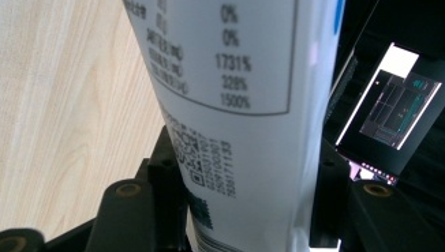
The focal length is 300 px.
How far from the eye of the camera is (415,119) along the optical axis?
5.816ft

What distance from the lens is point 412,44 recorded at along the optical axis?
5.532 feet

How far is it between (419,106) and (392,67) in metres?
0.282

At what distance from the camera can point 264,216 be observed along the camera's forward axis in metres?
0.075

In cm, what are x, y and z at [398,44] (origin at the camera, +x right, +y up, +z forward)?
(98.7, 45.9, 168.9)

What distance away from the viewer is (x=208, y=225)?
86 mm

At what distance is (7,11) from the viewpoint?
15.7cm

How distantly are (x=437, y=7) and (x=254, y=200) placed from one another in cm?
213.7

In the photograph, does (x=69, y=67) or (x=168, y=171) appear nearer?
(x=168, y=171)

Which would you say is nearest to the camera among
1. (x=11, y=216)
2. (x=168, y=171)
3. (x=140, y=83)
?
(x=168, y=171)

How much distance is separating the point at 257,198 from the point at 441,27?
208.9 cm

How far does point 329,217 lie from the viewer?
85 millimetres

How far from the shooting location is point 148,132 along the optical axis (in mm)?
348

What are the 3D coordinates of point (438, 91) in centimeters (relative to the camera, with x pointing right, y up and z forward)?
(120.5, 19.1, 169.4)

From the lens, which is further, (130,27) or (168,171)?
(130,27)

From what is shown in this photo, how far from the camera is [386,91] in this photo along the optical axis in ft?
5.813

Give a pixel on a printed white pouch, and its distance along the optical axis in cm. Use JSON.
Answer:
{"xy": [242, 97], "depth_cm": 5.5}

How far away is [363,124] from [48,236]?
190.8 cm
